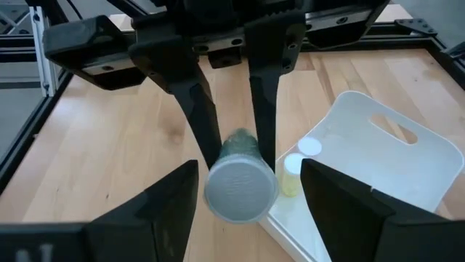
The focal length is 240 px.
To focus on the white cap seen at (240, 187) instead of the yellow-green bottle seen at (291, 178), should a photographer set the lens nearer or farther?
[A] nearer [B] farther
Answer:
A
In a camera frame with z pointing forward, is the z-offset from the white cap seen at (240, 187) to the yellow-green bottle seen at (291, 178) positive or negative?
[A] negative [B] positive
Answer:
B
